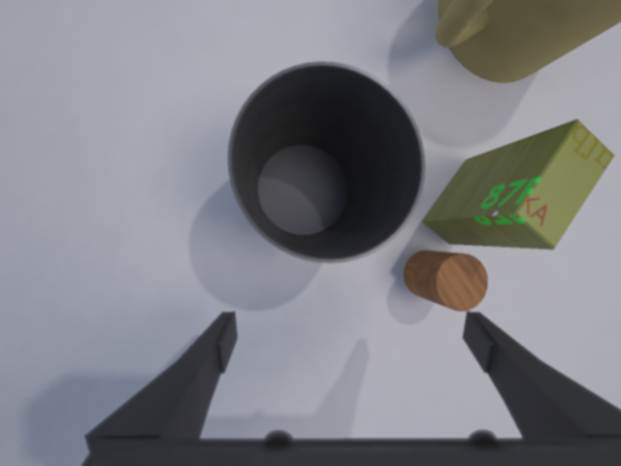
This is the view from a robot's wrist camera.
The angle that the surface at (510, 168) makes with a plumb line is 0 deg.
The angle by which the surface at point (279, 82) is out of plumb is 1 deg.
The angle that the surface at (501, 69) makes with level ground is 90 deg.
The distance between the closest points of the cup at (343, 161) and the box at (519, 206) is 3.4 cm.
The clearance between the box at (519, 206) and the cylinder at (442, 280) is 0.8 cm.
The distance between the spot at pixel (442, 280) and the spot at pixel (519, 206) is 4.5 cm.
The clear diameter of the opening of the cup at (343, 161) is 5.7 cm.
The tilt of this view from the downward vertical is 9 deg.
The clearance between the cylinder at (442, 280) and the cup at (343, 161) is 3.6 cm.
